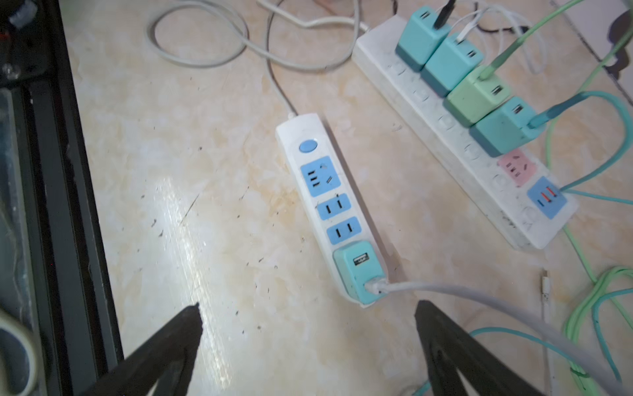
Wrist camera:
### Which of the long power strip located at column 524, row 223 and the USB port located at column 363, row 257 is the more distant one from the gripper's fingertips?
The long power strip

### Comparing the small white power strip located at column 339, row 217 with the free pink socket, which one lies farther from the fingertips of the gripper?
The free pink socket

